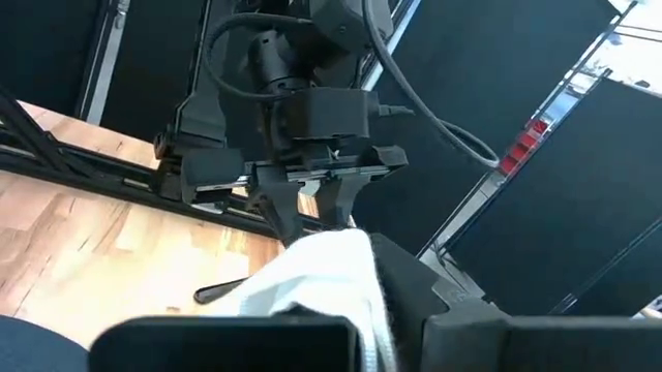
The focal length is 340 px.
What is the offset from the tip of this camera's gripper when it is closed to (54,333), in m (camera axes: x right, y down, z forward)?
(-0.270, 0.118, 0.202)

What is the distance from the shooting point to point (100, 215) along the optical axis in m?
0.450

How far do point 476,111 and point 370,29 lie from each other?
1.314 meters

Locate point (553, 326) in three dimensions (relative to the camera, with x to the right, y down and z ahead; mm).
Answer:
(23, 14, 34)

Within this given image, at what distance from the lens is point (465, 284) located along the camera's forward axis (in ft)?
8.663

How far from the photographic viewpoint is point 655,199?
1952 millimetres

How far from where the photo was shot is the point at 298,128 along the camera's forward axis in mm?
242

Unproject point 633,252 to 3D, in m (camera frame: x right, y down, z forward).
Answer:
(1.838, 0.396, 2.016)

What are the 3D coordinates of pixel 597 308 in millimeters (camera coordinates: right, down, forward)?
(1700, 773, 2117)

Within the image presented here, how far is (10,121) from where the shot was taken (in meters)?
0.409

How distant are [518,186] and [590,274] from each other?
2.342 feet

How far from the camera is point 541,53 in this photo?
1290mm

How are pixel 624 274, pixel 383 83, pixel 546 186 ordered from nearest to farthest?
1. pixel 383 83
2. pixel 624 274
3. pixel 546 186

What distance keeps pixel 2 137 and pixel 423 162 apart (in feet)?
4.650

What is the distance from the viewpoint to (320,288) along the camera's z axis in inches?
2.65

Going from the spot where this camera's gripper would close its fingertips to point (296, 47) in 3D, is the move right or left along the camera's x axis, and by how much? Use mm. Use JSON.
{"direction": "left", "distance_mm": 38}

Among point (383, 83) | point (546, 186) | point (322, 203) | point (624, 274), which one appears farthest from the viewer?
point (546, 186)

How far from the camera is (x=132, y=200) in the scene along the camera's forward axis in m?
0.497

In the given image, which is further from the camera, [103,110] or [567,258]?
[567,258]

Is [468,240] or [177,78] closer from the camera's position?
[177,78]

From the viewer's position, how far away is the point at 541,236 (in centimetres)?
233.2

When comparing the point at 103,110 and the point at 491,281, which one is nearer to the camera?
the point at 103,110

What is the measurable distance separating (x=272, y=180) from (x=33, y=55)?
1120mm

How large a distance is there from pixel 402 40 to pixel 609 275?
203.7 cm

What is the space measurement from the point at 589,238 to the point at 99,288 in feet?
8.629

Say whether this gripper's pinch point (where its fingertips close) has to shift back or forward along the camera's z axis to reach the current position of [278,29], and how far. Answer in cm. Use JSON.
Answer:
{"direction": "forward", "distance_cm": 15.8}

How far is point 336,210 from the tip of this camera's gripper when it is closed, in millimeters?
165
